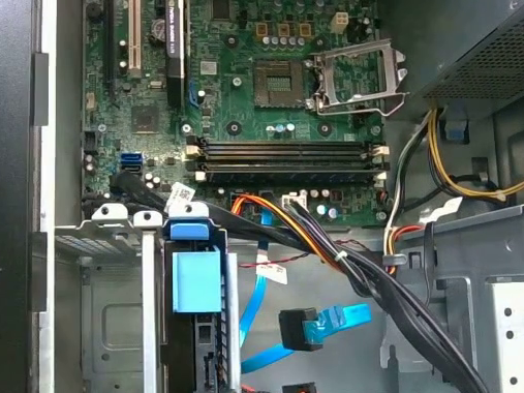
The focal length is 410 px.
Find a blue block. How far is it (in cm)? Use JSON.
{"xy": [197, 269], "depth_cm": 17.9}
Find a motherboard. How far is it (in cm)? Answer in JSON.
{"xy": [202, 87], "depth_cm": 33.2}
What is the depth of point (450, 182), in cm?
30.5
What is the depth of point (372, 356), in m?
0.34
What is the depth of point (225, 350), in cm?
18.8
